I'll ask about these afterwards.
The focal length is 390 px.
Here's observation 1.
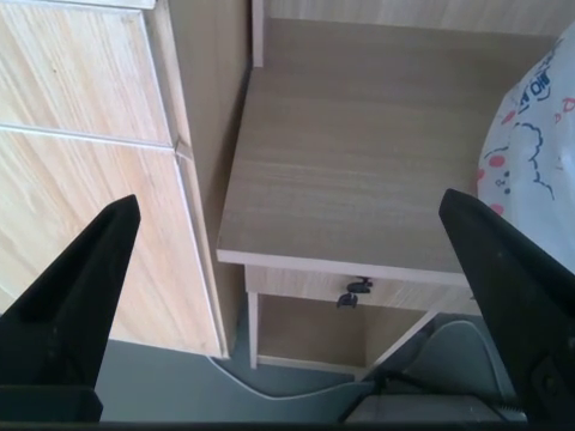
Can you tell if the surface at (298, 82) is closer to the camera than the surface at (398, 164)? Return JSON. {"answer": false}
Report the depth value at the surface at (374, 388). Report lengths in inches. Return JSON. {"answer_in": 42.1}
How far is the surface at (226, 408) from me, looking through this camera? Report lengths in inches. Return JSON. {"answer_in": 40.0}
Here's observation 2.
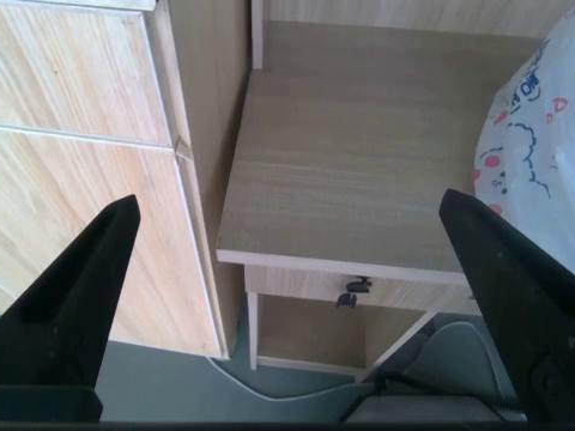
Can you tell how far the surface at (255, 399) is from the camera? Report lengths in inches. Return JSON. {"answer_in": 40.8}
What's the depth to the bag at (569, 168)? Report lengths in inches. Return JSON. {"answer_in": 15.9}
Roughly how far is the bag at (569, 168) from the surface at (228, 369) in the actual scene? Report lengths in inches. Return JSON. {"answer_in": 36.4}
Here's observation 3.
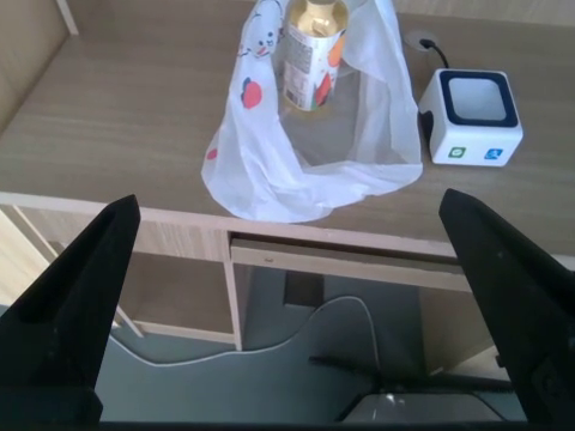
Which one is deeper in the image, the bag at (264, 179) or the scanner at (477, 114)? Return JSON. {"answer": "scanner"}
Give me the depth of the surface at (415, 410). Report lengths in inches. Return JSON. {"answer_in": 41.2}
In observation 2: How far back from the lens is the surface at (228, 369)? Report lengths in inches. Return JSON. {"answer_in": 42.3}
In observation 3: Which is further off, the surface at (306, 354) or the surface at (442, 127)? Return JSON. {"answer": "surface at (306, 354)"}
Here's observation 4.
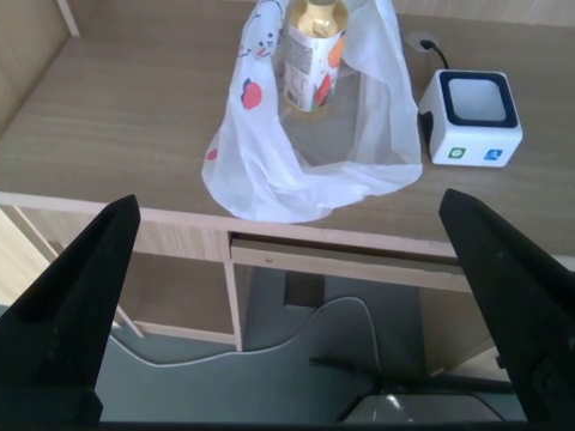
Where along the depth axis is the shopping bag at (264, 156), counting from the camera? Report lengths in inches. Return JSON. {"answer_in": 15.2}
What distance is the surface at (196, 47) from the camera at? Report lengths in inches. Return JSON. {"answer_in": 26.0}
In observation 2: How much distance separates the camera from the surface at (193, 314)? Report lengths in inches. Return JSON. {"answer_in": 29.5}
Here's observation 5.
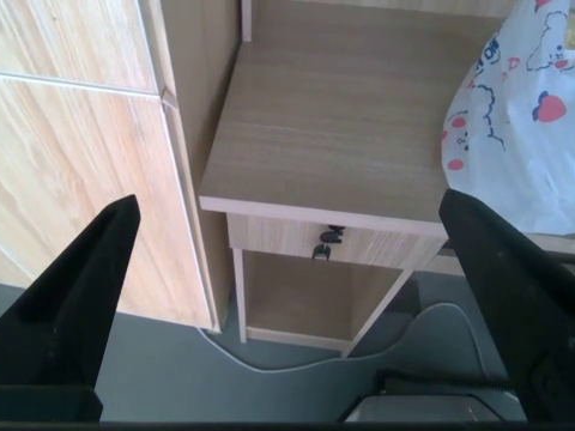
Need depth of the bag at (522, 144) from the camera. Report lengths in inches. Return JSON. {"answer_in": 17.2}
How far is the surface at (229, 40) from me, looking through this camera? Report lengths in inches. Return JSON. {"answer_in": 24.4}
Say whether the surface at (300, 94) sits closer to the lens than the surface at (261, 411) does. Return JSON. {"answer": true}
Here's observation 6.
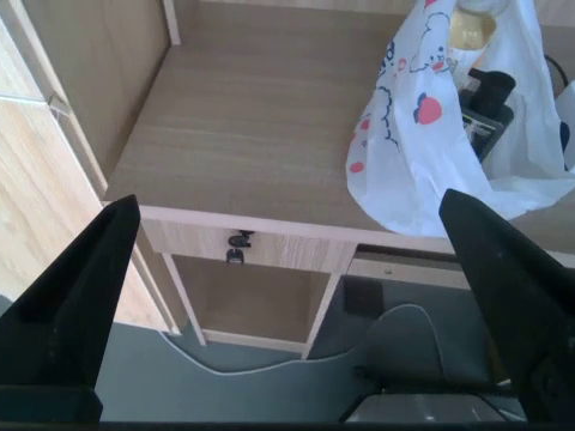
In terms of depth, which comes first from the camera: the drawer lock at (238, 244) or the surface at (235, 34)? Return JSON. {"answer": "drawer lock at (238, 244)"}
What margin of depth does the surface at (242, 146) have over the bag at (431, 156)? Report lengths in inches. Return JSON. {"answer_in": 5.4}
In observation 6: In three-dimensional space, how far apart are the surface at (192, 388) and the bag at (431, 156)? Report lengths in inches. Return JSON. {"answer_in": 35.7}
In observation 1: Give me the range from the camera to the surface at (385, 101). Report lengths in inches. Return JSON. {"answer_in": 24.0}
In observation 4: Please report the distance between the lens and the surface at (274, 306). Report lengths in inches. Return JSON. {"answer_in": 45.8}
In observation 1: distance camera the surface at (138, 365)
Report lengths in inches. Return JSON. {"answer_in": 41.7}
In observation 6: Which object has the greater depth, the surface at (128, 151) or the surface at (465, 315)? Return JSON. {"answer": "surface at (465, 315)"}
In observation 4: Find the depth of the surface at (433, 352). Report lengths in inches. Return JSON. {"answer_in": 42.1}
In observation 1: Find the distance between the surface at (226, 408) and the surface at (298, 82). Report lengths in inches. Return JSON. {"answer_in": 32.8}
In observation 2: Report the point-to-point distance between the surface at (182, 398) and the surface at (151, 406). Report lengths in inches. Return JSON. {"answer_in": 3.3}
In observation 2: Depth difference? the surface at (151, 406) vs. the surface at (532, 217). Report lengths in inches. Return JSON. {"answer_in": 22.6}
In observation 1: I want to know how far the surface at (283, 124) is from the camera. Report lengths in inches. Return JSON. {"answer_in": 22.1}
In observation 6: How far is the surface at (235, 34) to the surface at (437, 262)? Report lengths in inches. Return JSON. {"answer_in": 19.8}
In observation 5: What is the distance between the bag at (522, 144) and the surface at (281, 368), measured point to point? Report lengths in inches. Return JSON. {"answer_in": 33.5}
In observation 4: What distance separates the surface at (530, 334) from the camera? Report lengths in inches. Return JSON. {"answer_in": 3.7}
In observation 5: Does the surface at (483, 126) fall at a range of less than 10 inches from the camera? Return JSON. {"answer": false}
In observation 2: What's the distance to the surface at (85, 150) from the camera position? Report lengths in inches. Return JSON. {"answer_in": 15.4}
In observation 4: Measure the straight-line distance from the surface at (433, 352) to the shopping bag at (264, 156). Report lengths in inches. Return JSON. {"answer_in": 35.2}
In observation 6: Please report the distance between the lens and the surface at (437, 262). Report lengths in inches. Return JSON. {"answer_in": 22.8}
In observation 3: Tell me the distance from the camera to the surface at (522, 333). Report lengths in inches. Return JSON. {"answer_in": 3.8}
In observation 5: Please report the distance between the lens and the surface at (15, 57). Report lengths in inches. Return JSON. {"answer_in": 15.6}
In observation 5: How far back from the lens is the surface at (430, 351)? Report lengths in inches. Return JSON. {"answer_in": 44.8}
